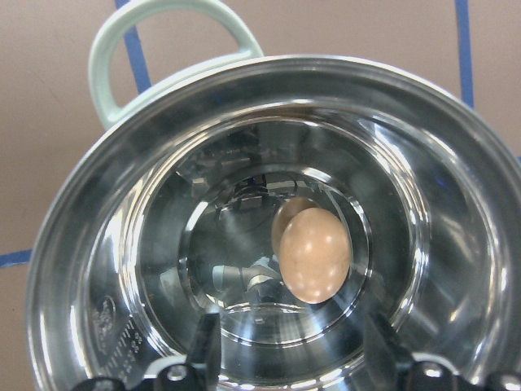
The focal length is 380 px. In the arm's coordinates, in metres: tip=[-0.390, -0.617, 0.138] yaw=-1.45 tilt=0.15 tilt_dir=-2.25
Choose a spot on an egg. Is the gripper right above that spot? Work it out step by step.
Egg: pixel (315, 256)
Where the gripper would land: (263, 244)
Offset right in the image ≈ 0.026 m
Offset up in the image ≈ 0.008 m (measured parallel to the ground, though from here the point appears below the landing spot)
Image right, in the arm's axes = (cos(yaw), sin(yaw)) = (cos(-1.45), sin(-1.45)) = (0.121, -0.993)
Image up, in the arm's axes = (-sin(yaw), cos(yaw)) = (0.993, 0.121)
Move = offset right × image right + offset up × image up = 0.026 × (0.121, -0.993) + 0.008 × (0.993, 0.121) = (0.011, -0.025) m
New position = tip + move = (-0.390, -0.617) + (0.011, -0.025) = (-0.379, -0.642) m
Length of the move = √(0.011² + (-0.025)²) = 0.027 m
Lined up (within 0.02 m)? 0.027 ≥ 0.02, so no
